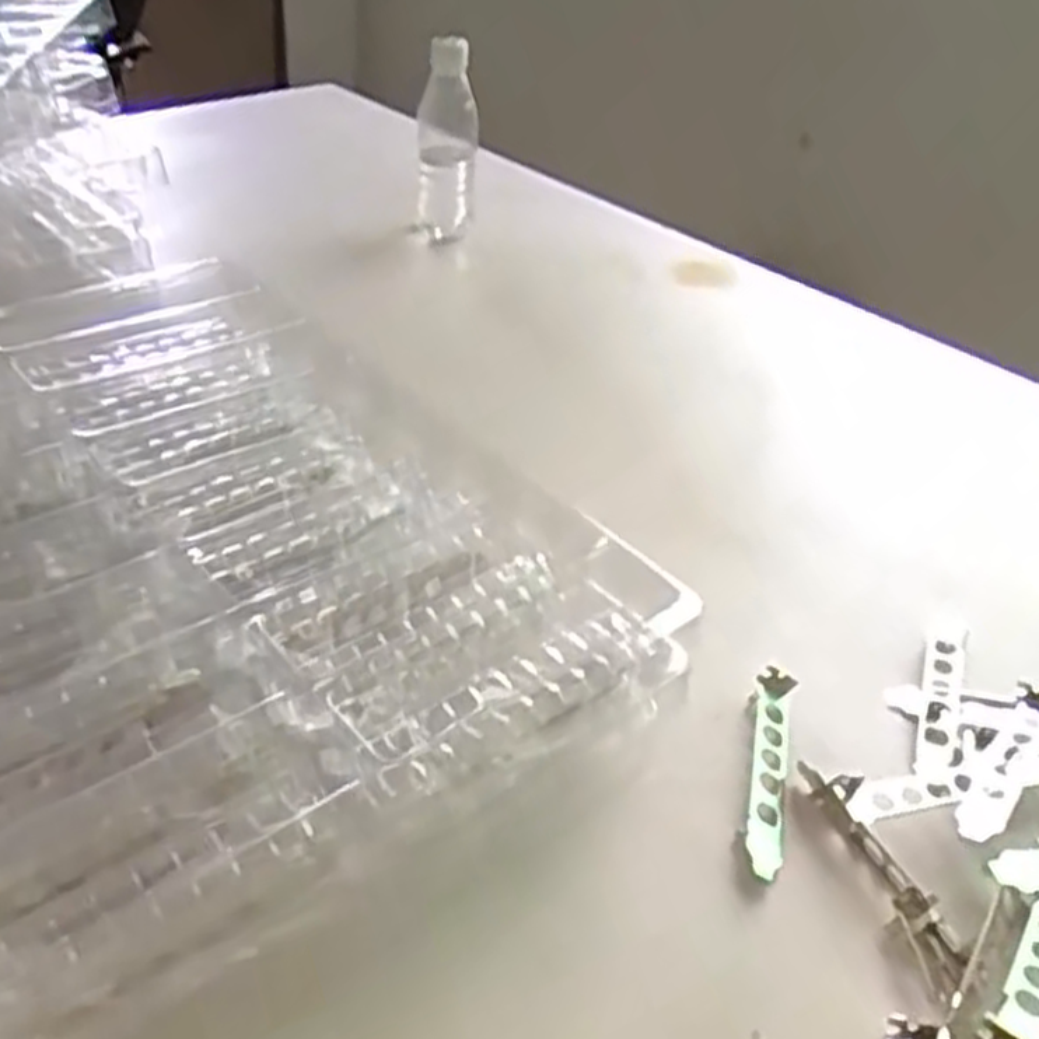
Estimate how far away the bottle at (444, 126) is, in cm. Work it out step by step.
Endpoints: (447, 36), (450, 240)
Real span ≈ 19.1 cm
Span in pixels = √((450 − 447)² + (240 − 36)²) = 204 px
Focal length ≈ 1080 px
Distance from the camera = focal length × real span / span in pixels = 1080 × 19.1 / 204 = 101.1 cm
